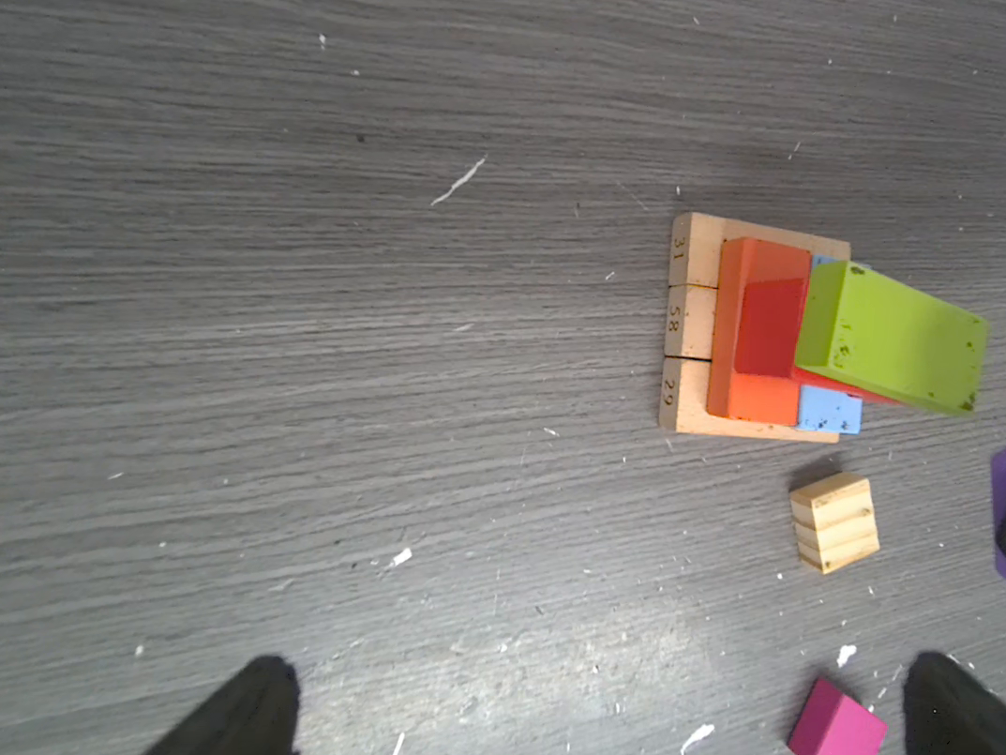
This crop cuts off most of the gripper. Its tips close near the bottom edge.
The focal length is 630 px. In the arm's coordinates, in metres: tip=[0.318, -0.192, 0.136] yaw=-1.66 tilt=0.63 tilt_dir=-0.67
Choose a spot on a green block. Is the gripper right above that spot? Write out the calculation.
Green block: pixel (885, 339)
Spot straight below the gripper: (442, 521)
Offset right in the image ≈ 0.114 m
Offset up in the image ≈ 0.054 m
Image right, in the arm's axes = (cos(yaw), sin(yaw)) = (cos(-1.66), sin(-1.66)) = (-0.089, -0.996)
Image up, in the arm's axes = (-sin(yaw), cos(yaw)) = (0.996, -0.089)
Move = offset right * image right + offset up * image up = 0.114 * (-0.089, -0.996) + 0.054 * (0.996, -0.089) = (0.044, -0.118) m
Goal = tip + move = (0.318, -0.192) + (0.044, -0.118) = (0.362, -0.310) m
Distance to move = sqrt(0.044^2 + (-0.118)^2) = 0.126 m
Lined up (within 0.02 m)? 0.126 >= 0.02, so no
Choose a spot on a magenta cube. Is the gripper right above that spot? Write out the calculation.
Magenta cube: pixel (835, 741)
Spot straight below the gripper: (442, 521)
Offset right in the image ≈ 0.152 m
Offset up in the image ≈ -0.092 m
Image right, in the arm's axes = (cos(yaw), sin(yaw)) = (cos(-1.66), sin(-1.66)) = (-0.089, -0.996)
Image up, in the arm's axes = (-sin(yaw), cos(yaw)) = (0.996, -0.089)
Move = offset right * image right + offset up * image up = 0.152 * (-0.089, -0.996) + (-0.092) * (0.996, -0.089) = (-0.105, -0.143) m
Goal = tip + move = (0.318, -0.192) + (-0.105, -0.143) = (0.213, -0.335) m
Distance to move = sqrt((-0.105)^2 + (-0.143)^2) = 0.177 m
Lined up (within 0.02 m)? 0.177 >= 0.02, so no
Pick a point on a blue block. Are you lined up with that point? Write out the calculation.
Blue block: pixel (829, 409)
Spot straight below the gripper: (442, 521)
Offset right in the image ≈ 0.135 m
Offset up in the image ≈ 0.032 m
Image right, in the arm's axes = (cos(yaw), sin(yaw)) = (cos(-1.66), sin(-1.66)) = (-0.089, -0.996)
Image up, in the arm's axes = (-sin(yaw), cos(yaw)) = (0.996, -0.089)
Move = offset right * image right + offset up * image up = 0.135 * (-0.089, -0.996) + 0.032 * (0.996, -0.089) = (0.020, -0.137) m
Goal = tip + move = (0.318, -0.192) + (0.020, -0.137) = (0.338, -0.329) m
Distance to move = sqrt(0.020^2 + (-0.137)^2) = 0.138 m
Lined up (within 0.02 m)? 0.138 >= 0.02, so no
